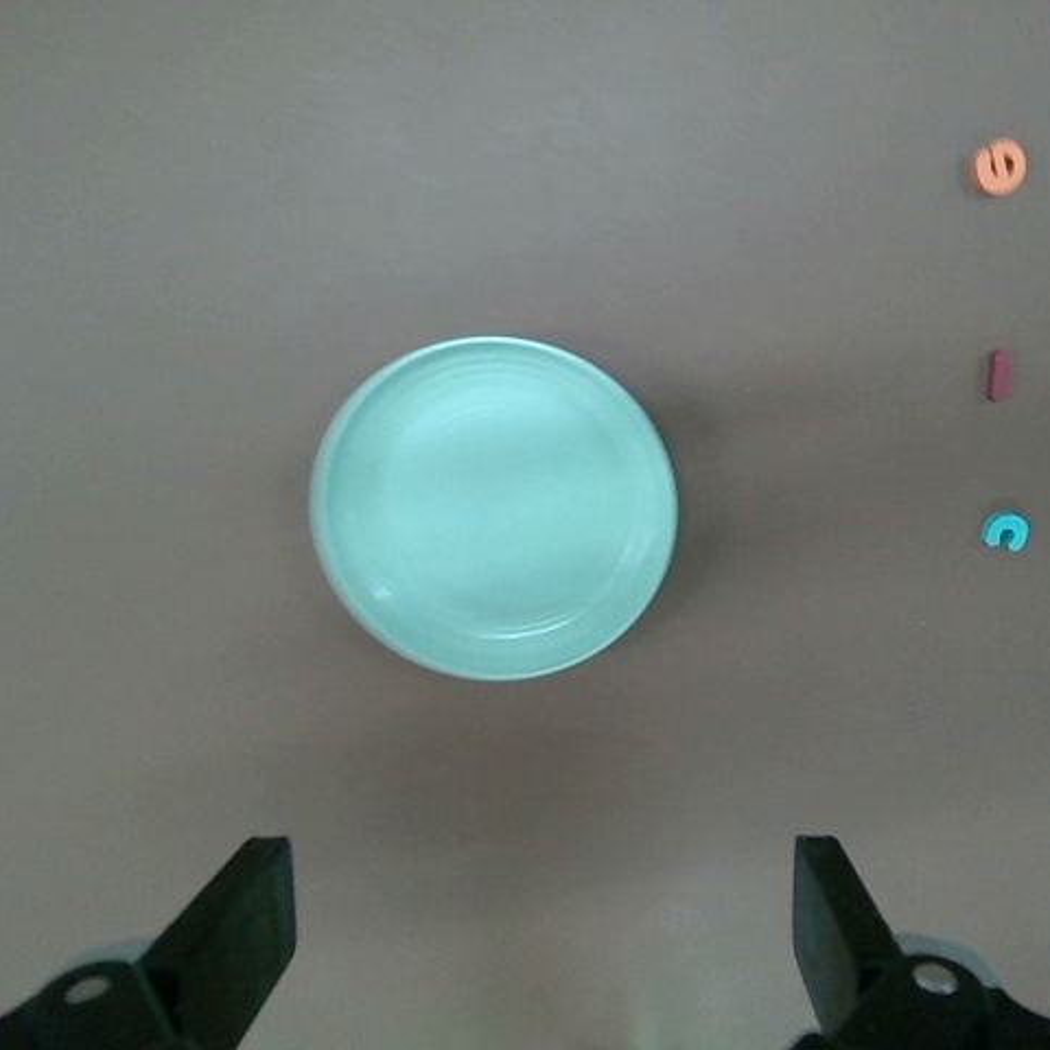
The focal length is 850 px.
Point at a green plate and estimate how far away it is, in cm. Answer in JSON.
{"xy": [493, 482], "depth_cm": 48.1}
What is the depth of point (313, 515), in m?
0.46
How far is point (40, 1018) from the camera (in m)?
0.10
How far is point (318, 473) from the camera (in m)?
0.45
